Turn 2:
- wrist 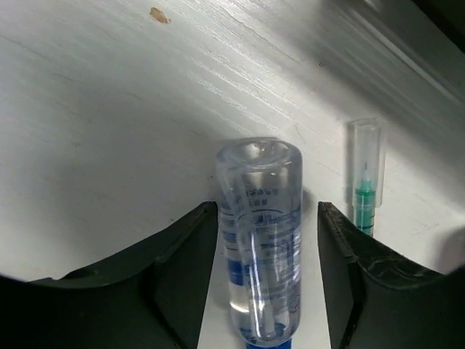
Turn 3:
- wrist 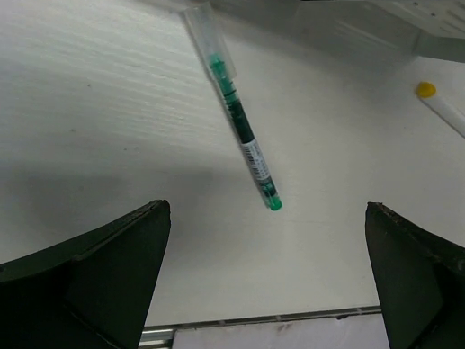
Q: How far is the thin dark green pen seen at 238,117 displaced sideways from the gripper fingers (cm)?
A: 1.9 cm to the left.
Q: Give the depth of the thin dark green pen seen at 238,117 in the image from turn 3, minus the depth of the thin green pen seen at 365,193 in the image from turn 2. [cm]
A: 5.8 cm.
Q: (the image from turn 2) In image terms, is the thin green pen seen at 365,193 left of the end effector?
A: No.
